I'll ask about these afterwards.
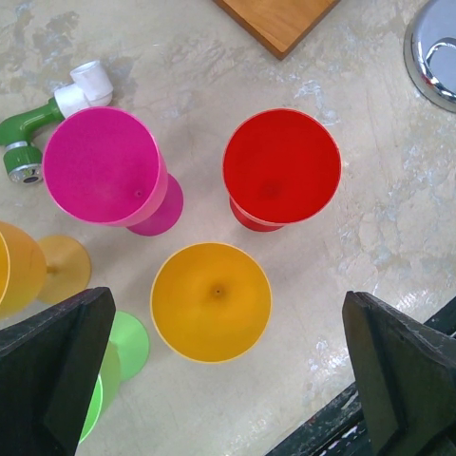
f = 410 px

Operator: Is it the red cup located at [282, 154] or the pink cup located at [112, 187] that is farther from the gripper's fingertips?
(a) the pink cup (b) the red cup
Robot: (a) the pink cup
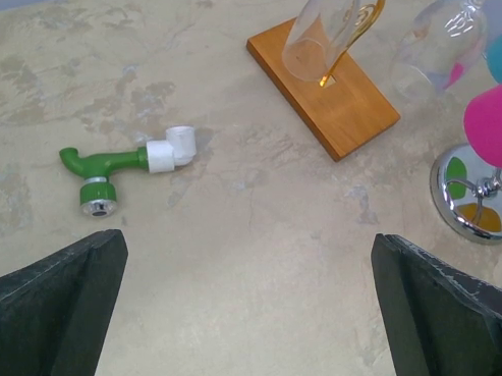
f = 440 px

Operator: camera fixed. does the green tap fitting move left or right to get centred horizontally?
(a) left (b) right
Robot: (b) right
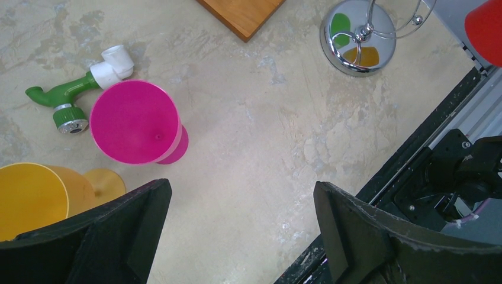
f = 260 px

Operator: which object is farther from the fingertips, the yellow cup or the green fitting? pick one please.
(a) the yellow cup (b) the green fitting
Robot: (b) the green fitting
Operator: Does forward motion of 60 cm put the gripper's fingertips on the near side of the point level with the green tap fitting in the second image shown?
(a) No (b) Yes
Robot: (a) No
